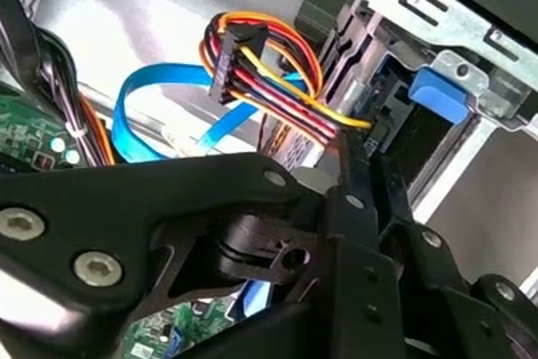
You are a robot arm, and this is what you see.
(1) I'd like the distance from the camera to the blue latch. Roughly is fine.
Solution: 6 inches
